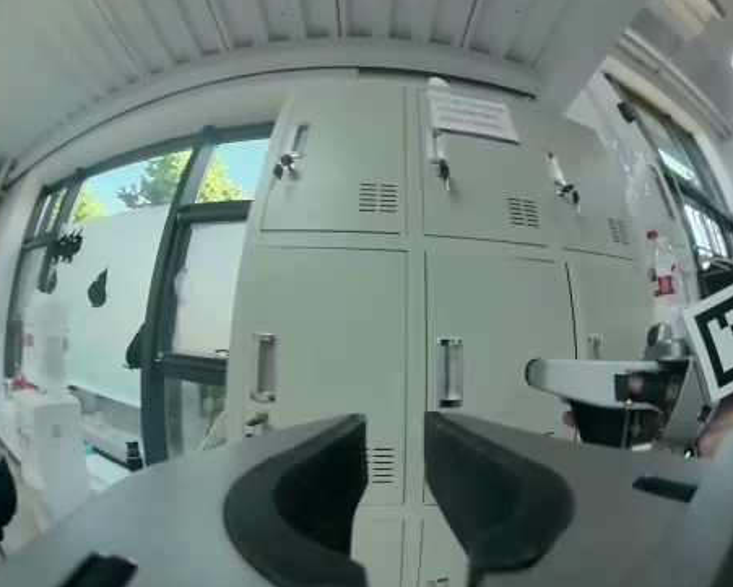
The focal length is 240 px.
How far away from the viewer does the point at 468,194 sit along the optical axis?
43.0 centimetres

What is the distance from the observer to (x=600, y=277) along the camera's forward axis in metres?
0.382

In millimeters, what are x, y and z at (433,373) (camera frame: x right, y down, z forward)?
(102, 124, 359)

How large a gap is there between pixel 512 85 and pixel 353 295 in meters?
1.679

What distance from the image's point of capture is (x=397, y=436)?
1.112 feet

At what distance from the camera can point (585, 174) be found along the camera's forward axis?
44.4 centimetres

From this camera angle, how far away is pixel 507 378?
0.349 metres

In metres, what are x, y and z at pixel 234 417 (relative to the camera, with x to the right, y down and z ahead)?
(-0.216, 0.196, 0.352)

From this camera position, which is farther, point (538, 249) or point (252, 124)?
point (252, 124)

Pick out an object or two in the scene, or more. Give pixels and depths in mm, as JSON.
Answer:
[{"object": "shut doors", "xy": [439, 361], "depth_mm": 362}]

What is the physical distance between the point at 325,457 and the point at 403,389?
0.306m

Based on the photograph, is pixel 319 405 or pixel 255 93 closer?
pixel 319 405

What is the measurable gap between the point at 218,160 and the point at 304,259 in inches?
62.01

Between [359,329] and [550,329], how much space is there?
337 millimetres

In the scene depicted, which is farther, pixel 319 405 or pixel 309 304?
pixel 309 304

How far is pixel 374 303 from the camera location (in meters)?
0.388

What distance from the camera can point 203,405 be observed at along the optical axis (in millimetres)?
1142

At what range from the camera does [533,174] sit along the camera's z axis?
0.441 meters
